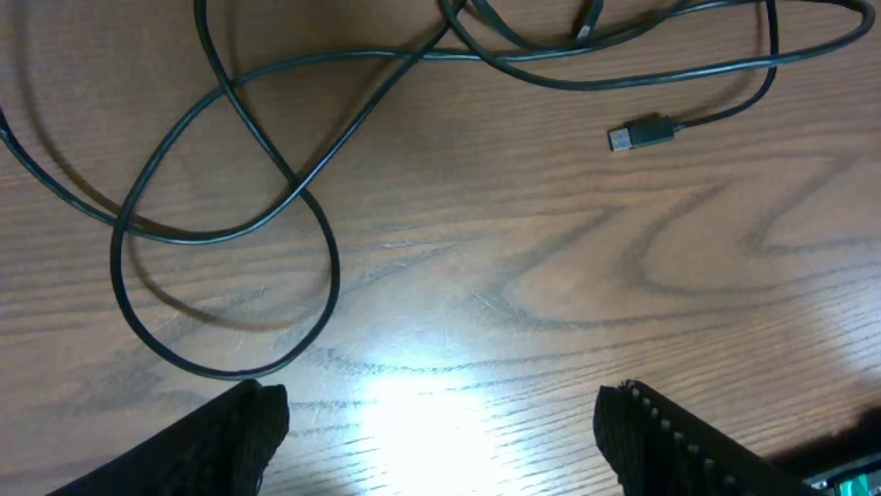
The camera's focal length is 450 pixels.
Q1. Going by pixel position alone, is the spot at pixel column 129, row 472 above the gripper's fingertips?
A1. No.

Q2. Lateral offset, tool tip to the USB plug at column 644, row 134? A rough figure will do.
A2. From here, 13 cm right.

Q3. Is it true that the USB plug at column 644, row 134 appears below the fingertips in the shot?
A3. No.

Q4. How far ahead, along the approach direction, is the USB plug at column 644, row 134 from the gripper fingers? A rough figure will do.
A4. Around 21 cm to go.

